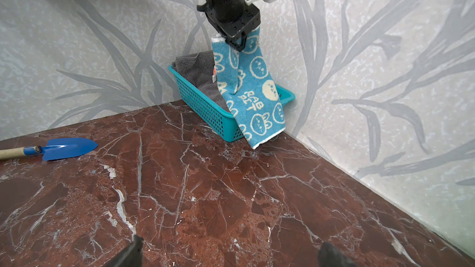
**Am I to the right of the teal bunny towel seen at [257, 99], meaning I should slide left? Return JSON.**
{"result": false}

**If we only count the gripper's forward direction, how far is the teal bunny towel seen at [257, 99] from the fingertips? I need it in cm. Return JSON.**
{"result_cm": 35.9}

